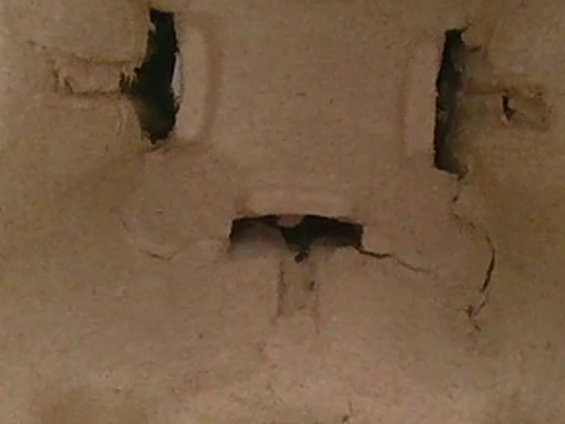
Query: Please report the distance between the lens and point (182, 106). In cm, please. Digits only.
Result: 12.3
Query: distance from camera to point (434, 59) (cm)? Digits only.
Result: 12.1
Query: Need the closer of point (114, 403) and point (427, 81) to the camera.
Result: point (114, 403)
